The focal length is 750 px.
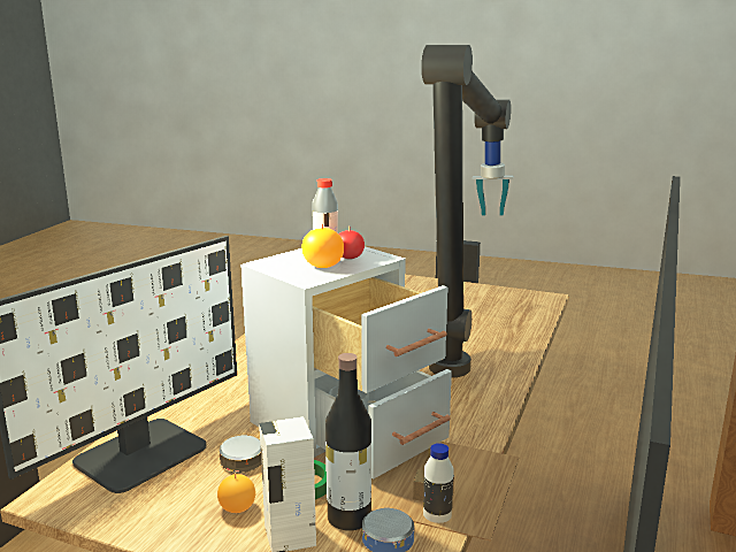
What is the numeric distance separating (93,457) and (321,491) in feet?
1.524

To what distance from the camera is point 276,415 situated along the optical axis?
1497mm

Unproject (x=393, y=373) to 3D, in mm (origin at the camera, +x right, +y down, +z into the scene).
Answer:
(47, 176, 1350)

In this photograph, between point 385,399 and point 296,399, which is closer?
point 385,399

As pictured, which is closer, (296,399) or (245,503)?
(245,503)

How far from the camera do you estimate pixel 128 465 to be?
4.621 feet

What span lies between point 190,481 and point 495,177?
45.88 inches

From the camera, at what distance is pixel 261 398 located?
60.02 inches

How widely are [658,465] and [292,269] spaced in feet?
2.644

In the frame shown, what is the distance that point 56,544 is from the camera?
7.211ft

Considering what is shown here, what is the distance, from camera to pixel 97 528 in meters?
1.247

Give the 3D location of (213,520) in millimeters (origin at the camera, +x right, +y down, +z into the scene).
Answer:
(-265, 420, 1271)

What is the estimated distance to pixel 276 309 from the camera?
1.411 m

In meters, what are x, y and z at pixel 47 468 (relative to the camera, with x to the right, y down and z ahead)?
(-1.123, 0.676, 2.573)

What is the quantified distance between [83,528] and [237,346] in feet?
2.487

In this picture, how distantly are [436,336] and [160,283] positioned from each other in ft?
1.738

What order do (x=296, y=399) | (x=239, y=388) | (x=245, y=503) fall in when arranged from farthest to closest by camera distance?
(x=239, y=388) > (x=296, y=399) > (x=245, y=503)

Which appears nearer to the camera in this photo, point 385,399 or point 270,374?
point 385,399

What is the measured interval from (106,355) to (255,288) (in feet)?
0.999

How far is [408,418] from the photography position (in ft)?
4.543

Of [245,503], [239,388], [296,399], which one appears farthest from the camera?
[239,388]

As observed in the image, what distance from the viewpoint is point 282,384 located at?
1.456 meters

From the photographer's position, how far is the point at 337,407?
1195 mm
